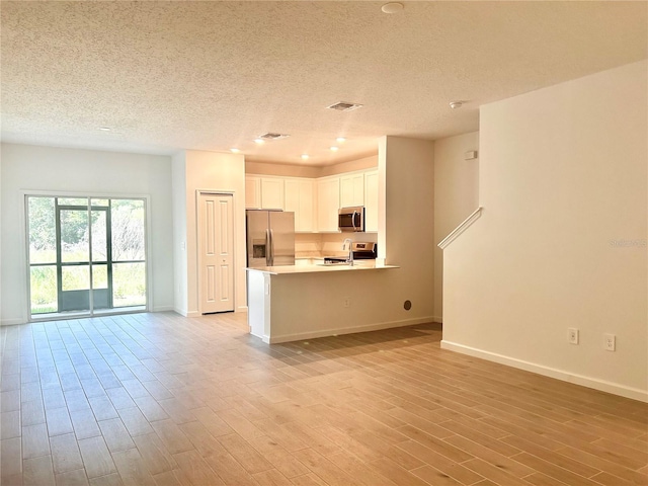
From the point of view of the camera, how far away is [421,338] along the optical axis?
5848mm

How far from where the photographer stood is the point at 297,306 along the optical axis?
18.9ft

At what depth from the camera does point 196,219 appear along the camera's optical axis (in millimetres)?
7445

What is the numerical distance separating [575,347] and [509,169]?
174cm

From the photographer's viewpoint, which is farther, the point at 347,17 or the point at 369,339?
the point at 369,339

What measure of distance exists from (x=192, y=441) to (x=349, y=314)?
11.3 ft

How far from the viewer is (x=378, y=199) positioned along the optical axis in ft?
22.1

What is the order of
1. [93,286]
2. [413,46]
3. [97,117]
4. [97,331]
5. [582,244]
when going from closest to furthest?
[413,46]
[582,244]
[97,117]
[97,331]
[93,286]

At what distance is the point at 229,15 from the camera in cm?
281

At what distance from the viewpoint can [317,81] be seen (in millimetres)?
4031

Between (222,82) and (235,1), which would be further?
(222,82)

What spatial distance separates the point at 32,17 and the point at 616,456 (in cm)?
429

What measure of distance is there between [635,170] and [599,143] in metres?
0.37

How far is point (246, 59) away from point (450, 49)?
148 centimetres

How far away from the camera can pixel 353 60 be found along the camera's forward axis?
3520 millimetres

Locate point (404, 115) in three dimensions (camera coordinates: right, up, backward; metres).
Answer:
(0.90, 1.42, -5.28)

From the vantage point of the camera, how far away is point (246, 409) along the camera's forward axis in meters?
3.49

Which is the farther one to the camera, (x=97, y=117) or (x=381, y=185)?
(x=381, y=185)

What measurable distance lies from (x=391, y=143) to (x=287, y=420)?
4263mm

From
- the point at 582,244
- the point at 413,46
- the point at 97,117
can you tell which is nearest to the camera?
the point at 413,46

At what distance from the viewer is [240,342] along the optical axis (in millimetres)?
5656

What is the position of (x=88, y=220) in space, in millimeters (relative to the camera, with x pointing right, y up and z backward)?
(-3691, 357, -7379)

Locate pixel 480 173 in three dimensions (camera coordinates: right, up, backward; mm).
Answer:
(1620, 718, -4875)
